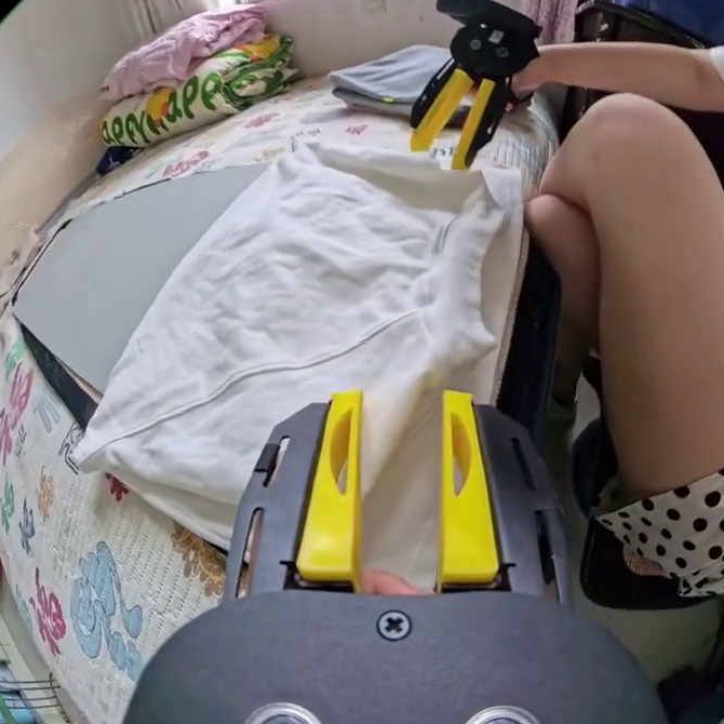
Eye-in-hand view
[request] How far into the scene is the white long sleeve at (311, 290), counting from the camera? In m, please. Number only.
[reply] 0.304
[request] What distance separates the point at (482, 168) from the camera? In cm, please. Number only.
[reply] 39.6
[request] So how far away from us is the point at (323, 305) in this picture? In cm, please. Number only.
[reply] 29.2
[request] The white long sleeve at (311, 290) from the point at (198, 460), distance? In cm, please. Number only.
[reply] 19.3
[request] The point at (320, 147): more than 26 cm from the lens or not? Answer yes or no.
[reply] Yes.
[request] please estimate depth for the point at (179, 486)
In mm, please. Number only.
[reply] 230
